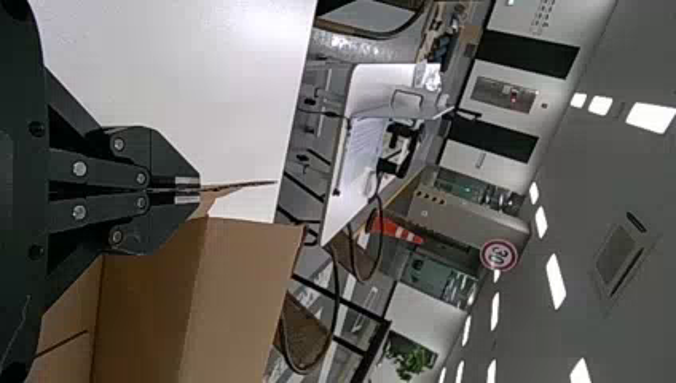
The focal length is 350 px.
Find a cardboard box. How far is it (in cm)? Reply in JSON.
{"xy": [193, 299], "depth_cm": 23.9}
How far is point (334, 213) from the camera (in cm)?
115.6
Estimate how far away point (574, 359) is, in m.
3.557
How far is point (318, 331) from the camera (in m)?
1.688
